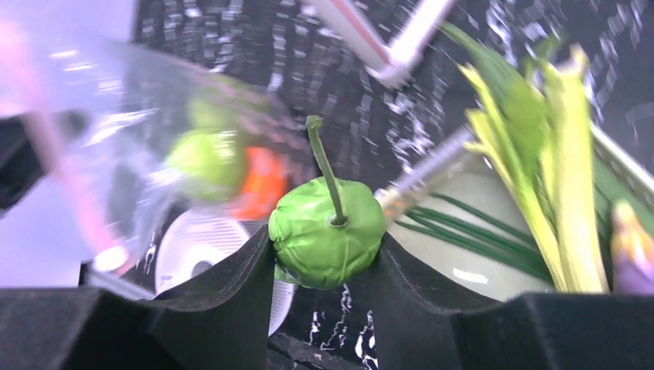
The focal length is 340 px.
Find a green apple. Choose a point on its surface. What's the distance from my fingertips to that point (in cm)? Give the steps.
Where the fingertips would meet: pixel (323, 231), depth ≈ 14.9 cm
Green apple: pixel (207, 157), depth ≈ 30.5 cm
Forward = object depth − fingertip depth = 30.5 − 14.9 = 15.6 cm
Right of the fingertips ≈ -10.8 cm
Down from the fingertips ≈ -4.7 cm
Straight-line distance = √(forward² + right² + down²) = √(15.6² + (-10.8)² + (-4.7)²) = 19.5 cm
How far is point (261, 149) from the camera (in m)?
0.34
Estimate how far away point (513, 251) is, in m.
0.32
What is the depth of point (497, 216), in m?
0.34
